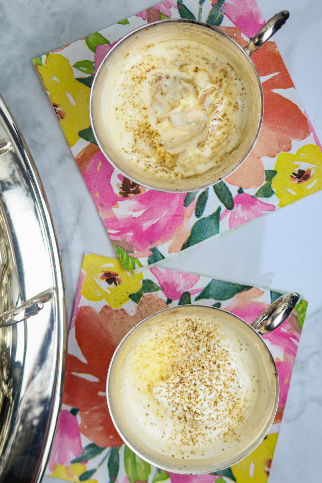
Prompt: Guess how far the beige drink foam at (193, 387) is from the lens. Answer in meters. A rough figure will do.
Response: 0.29

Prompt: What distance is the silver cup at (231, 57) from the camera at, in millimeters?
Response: 283

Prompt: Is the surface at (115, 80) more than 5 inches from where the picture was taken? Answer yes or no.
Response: Yes.

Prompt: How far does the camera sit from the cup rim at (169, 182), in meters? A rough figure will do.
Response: 0.29

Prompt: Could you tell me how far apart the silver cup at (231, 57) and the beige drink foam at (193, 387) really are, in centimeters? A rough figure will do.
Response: 16

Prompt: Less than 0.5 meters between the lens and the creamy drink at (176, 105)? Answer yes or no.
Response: Yes.

